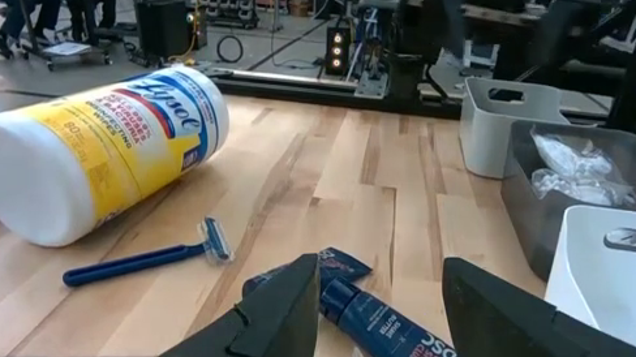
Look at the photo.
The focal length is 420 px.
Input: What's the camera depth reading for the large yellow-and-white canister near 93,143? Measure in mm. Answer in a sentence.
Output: Along the camera's viewing axis, the large yellow-and-white canister near 93,143 is 324 millimeters out.
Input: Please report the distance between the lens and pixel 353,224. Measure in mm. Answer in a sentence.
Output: From the viewpoint of this photo, pixel 353,224 is 404 millimeters away.
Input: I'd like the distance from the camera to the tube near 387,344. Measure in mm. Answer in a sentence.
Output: The camera sees the tube near 387,344 at a depth of 256 millimeters.
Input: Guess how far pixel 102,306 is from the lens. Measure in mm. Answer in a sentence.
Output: The depth of pixel 102,306 is 300 millimeters.
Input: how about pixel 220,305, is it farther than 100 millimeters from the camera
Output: Yes.
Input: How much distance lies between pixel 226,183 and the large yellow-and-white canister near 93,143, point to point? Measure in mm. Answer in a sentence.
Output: A string stretched from pixel 226,183 to the large yellow-and-white canister near 93,143 would measure 155 millimeters.
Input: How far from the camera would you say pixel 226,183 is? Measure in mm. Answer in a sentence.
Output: The range from the camera to pixel 226,183 is 460 millimeters.
